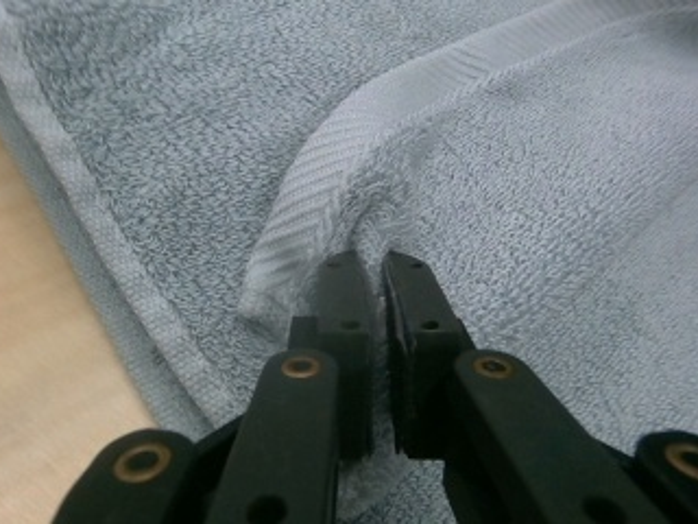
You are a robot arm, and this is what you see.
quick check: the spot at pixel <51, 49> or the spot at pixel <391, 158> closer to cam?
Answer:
The spot at pixel <51, 49>.
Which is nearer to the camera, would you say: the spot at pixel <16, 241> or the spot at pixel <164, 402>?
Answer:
The spot at pixel <164, 402>.
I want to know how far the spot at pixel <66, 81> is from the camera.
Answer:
Approx. 10.0 cm.
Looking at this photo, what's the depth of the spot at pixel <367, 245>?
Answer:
Approx. 11.5 cm.
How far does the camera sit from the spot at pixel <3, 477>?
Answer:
Approx. 8.7 cm.
